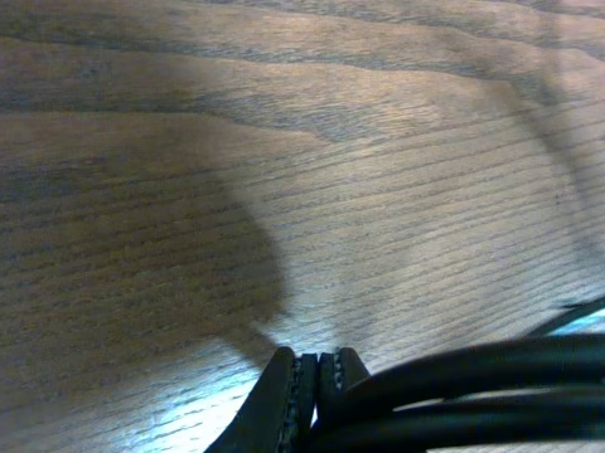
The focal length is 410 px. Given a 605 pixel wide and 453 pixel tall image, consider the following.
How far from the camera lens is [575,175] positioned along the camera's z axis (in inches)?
6.29

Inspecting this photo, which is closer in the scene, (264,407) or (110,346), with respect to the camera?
(264,407)

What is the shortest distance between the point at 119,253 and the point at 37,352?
0.093 ft

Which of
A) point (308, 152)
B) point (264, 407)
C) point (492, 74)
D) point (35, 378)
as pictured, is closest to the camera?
point (264, 407)

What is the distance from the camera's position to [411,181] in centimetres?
13.1

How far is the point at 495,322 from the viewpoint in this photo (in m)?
0.15

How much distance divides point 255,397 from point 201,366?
0.04m

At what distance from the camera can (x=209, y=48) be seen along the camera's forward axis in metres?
0.11

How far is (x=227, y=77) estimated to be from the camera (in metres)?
0.11

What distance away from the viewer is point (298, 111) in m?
0.12

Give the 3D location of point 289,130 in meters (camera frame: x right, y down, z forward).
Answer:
(-0.004, -0.027, 0.116)

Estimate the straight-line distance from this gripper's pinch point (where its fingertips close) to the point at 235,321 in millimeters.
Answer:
28

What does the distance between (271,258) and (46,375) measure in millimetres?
60

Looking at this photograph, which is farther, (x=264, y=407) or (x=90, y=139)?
(x=90, y=139)

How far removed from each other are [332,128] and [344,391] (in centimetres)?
7.6

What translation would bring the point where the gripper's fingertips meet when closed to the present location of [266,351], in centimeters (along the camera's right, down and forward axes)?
(-1.3, 0.1, 2.0)

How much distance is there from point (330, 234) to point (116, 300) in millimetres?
60

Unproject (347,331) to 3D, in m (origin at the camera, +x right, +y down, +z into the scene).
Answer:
(0.014, 0.032, 0.124)

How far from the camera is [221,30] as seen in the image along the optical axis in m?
0.11

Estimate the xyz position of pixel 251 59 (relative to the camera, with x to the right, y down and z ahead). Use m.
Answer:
(-0.014, -0.046, 0.112)

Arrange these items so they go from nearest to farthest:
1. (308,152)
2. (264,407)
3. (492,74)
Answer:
(264,407)
(308,152)
(492,74)

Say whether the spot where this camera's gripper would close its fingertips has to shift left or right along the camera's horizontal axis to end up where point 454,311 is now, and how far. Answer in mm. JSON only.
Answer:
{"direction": "right", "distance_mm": 50}

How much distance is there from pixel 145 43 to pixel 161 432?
0.10 meters

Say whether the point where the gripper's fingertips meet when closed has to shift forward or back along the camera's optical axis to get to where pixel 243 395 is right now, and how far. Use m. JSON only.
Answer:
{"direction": "forward", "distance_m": 0.018}

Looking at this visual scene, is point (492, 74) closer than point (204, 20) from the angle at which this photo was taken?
No

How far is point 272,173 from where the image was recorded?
0.12 m

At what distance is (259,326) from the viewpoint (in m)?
0.11
